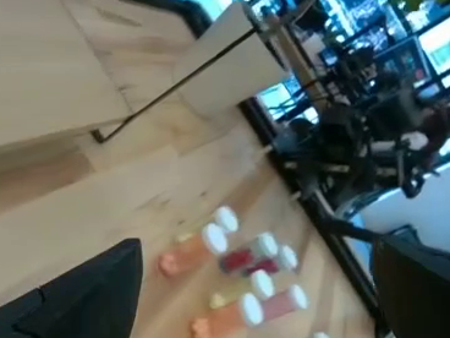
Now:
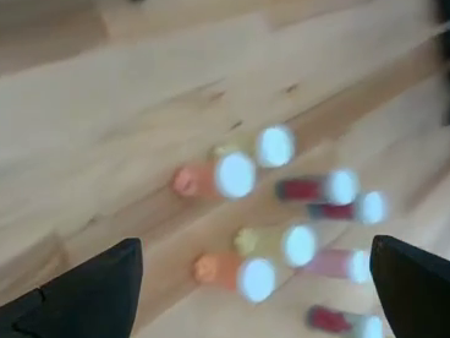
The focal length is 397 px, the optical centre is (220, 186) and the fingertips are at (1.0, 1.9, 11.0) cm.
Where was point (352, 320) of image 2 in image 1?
out of view
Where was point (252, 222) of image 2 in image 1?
[215, 289]
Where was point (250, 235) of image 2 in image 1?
[218, 297]
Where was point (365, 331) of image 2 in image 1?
out of view
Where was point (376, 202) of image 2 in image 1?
[289, 252]
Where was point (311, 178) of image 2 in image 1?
[242, 247]
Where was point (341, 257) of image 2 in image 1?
[285, 295]
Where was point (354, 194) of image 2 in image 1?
[277, 247]
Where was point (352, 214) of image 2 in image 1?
[277, 266]
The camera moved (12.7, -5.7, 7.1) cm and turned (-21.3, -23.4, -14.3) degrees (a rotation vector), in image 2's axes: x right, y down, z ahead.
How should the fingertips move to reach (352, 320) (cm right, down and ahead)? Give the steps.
Match in image 1: out of view, so can't triangulate
Depth: about 32.2 cm
Right of the camera = (x - centre x) * depth / focal length = (352 - 220) * 32.2 / 397 = 10.7 cm
Down from the camera = (y - centre y) * depth / focal length = (320 - 186) * 32.2 / 397 = 10.9 cm
From the fingertips = (right, down, depth) - fingertips = (10.7, 10.9, 32.2) - (1.0, 1.9, 11.0) = (9.7, 9.0, 21.2) cm
Would closing now pinch that exact spot? no
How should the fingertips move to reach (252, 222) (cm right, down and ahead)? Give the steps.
Match in image 1: (215, 289)
Lens distortion: small
Without the rotation = (215, 289) rotated by (21.3, 23.4, 14.3) degrees = (375, 157)
Shift in x = 375 - 252 = 123 px
Pixels from centre = 375 - 220 = 155 px
Depth = (focal length * move right - pixels from centre * move ahead) / shift = (397 * 12.7 - 155 * 7.1) / 123 = (5041.9 - 1100.5) / 123 = 3941.4 / 123 = 32.0 cm
Right of the camera = (x - centre x) * depth / focal length = (252 - 220) * 32.0 / 397 = 2.6 cm
Down from the camera = (y - centre y) * depth / focal length = (222 - 186) * 32.0 / 397 = 2.9 cm
From the fingertips = (right, down, depth) - fingertips = (2.6, 2.9, 32.0) - (1.0, 1.9, 11.0) = (1.6, 1.0, 21.0) cm
Would closing now pinch that exact spot? no
